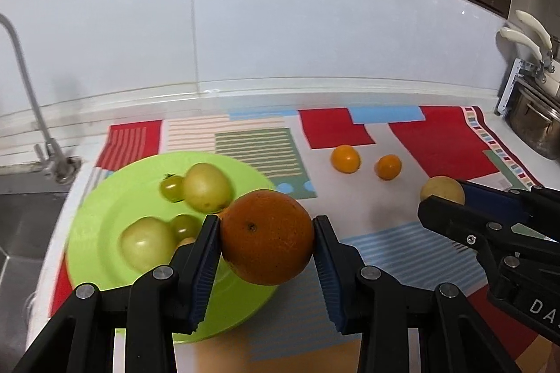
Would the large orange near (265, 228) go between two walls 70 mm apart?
yes
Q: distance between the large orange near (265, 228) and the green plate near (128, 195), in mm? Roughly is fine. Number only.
227
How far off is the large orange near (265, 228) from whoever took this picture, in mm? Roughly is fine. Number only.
100
